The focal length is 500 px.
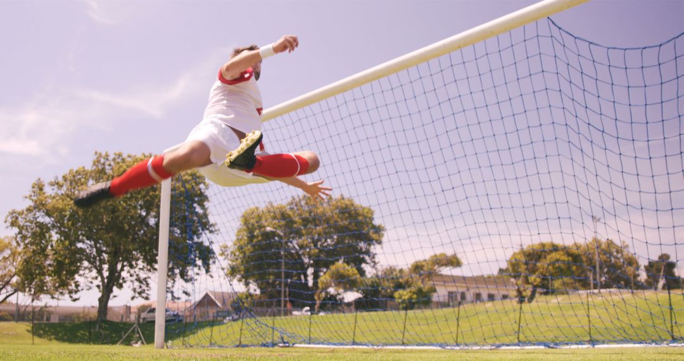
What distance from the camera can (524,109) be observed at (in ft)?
23.2

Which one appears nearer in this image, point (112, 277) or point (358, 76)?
point (358, 76)

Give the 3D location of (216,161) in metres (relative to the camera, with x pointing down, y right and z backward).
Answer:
(-0.16, -1.01, -4.01)

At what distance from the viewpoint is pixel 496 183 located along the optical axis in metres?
7.42

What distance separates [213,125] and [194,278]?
304 inches

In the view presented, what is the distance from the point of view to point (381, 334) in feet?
55.1

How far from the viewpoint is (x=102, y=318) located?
26.3m

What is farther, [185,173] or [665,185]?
[185,173]

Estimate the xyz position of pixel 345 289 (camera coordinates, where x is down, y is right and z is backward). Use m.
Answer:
(2.98, 0.10, -13.59)

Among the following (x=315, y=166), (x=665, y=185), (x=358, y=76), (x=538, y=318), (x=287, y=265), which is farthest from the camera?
(x=287, y=265)

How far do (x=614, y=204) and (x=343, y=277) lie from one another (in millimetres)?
11900

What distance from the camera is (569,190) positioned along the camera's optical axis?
22.6 ft

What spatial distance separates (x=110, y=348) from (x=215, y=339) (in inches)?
278

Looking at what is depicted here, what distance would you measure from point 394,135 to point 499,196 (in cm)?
200

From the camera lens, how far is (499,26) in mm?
5875

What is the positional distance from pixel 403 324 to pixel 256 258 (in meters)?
6.99

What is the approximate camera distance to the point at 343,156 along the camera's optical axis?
8930 mm

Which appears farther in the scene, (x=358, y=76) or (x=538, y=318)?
(x=538, y=318)

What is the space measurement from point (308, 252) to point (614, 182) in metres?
12.6

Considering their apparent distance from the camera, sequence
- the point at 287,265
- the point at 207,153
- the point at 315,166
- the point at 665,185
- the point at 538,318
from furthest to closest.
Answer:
the point at 287,265
the point at 538,318
the point at 665,185
the point at 315,166
the point at 207,153

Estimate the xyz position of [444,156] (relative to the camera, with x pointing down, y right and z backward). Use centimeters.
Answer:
(-39, 163, -785)

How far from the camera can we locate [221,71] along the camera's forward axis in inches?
163

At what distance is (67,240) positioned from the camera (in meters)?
24.8
